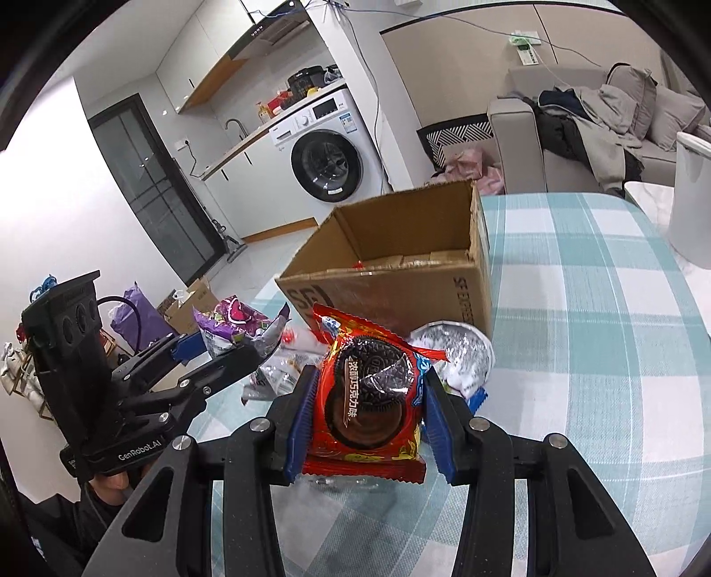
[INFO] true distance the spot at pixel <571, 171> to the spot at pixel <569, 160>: 7 centimeters
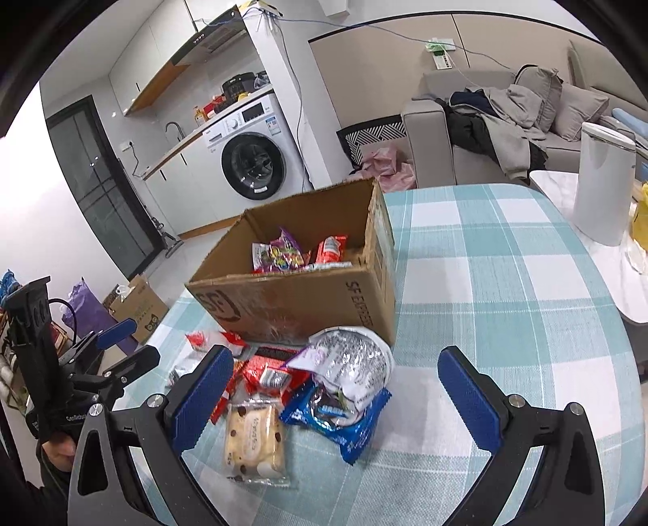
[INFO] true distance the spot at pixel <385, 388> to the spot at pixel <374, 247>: 13 centimeters
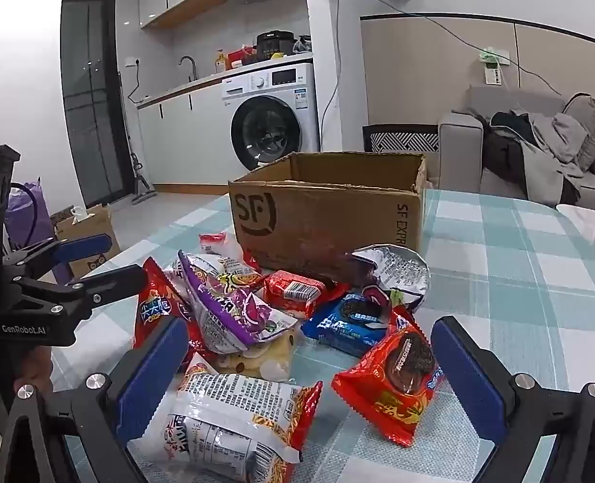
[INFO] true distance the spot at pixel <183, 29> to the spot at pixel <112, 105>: 134 centimeters
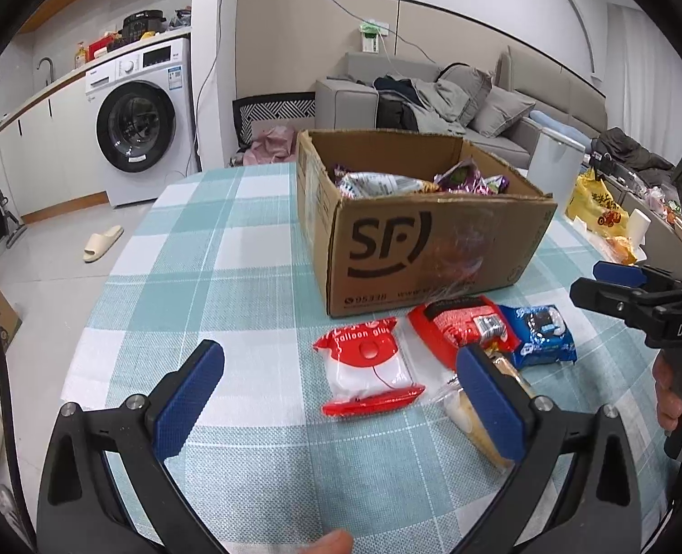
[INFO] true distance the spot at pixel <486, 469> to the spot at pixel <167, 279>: 36 centimeters
